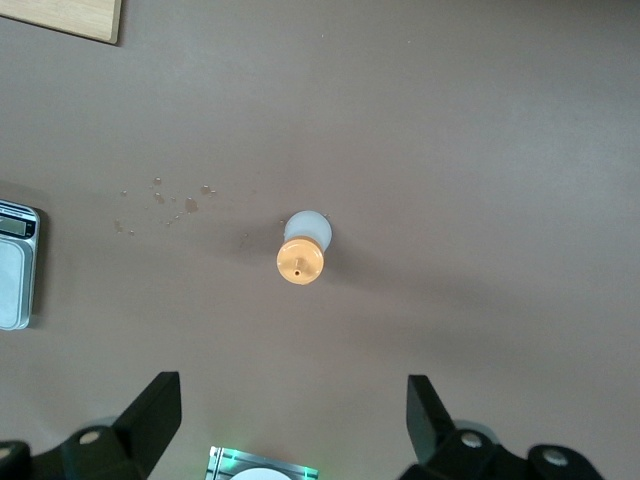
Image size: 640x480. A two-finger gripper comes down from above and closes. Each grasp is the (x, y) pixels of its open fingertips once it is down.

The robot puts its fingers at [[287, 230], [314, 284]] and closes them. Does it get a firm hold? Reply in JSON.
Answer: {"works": true}

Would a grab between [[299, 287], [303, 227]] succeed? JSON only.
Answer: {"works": true}

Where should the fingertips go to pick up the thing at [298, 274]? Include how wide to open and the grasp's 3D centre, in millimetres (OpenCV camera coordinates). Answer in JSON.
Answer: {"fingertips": [[271, 249], [331, 266]], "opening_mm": 73, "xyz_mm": [-24, 19, 453]}

